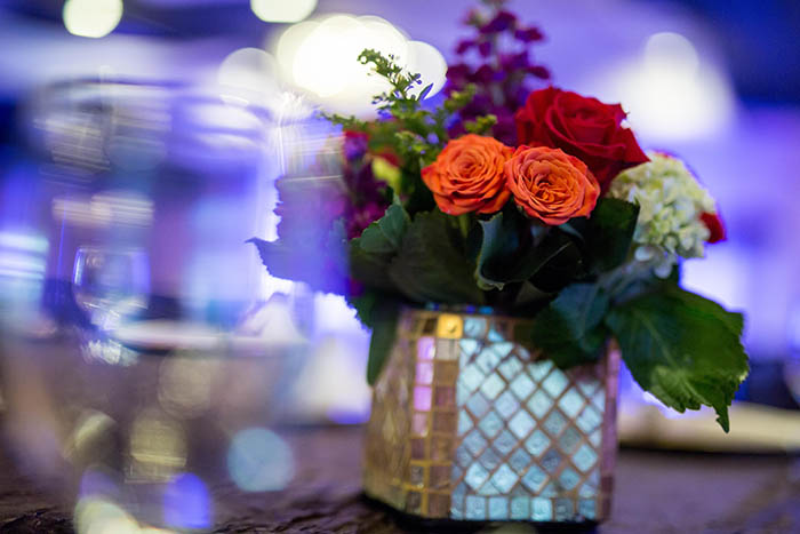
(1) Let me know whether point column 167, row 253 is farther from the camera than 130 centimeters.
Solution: nope
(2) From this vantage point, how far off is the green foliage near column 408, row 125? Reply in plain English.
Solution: About 59.6 centimeters from the camera.
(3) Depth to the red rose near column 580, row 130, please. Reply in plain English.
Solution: 56.0 centimeters from the camera.
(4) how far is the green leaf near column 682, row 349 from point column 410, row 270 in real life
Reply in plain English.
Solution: Best guess: 15.2 centimeters.
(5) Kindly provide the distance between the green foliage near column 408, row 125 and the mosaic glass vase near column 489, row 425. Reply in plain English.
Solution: Best guess: 17.3 centimeters.
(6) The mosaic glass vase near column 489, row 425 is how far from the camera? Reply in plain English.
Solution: 57.8 centimeters.
